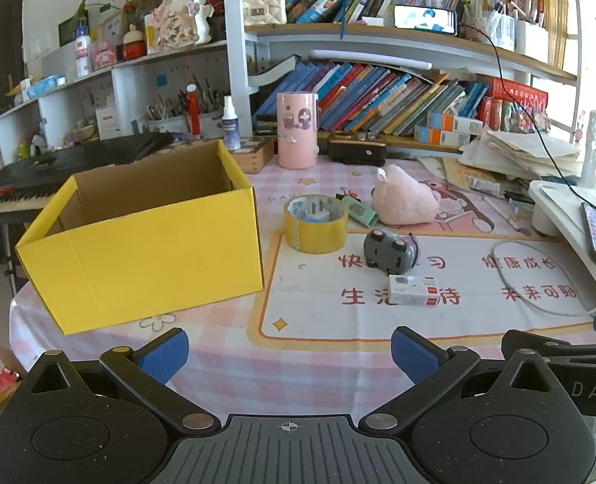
What is the true 3D distance from the white bookshelf located at (x=373, y=39) to the surface at (x=527, y=118)?
47.3 centimeters
depth of the surface at (x=428, y=327)
27.7 centimeters
Camera distance of the black keyboard?
70.1 centimeters
Find which of the surface at (x=284, y=181) and the surface at (x=452, y=142) lies farther from the camera.
The surface at (x=452, y=142)
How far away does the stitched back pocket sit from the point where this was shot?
Stitched back pocket not visible
